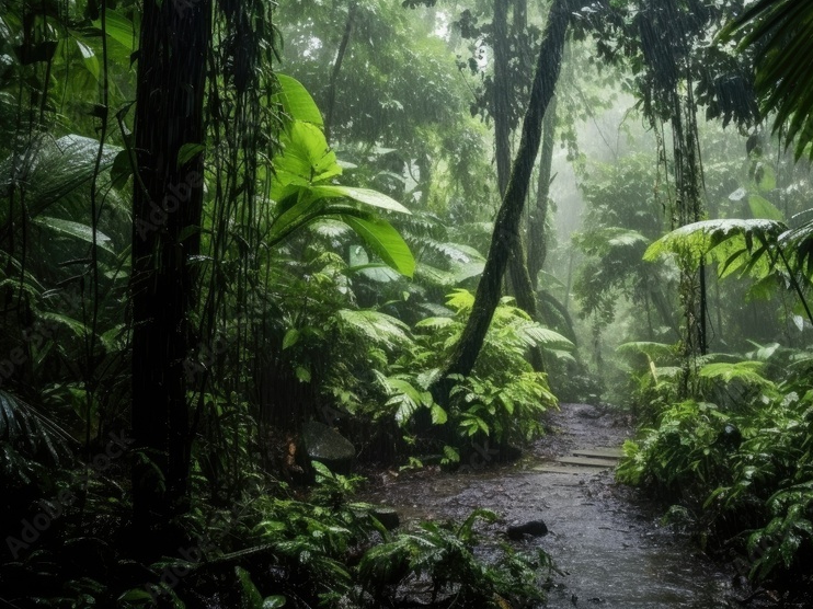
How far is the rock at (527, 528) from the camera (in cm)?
399.4
